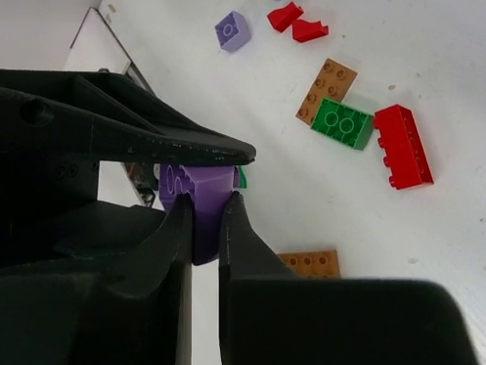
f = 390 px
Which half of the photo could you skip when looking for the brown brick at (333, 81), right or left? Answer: Left.
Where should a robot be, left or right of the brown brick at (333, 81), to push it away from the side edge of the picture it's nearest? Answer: Right.
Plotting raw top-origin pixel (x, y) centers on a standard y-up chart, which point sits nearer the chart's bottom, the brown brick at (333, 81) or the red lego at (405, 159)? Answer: The brown brick.
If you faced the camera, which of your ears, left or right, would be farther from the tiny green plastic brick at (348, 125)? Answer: Right.
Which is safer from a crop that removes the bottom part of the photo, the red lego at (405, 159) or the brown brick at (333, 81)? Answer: The brown brick.
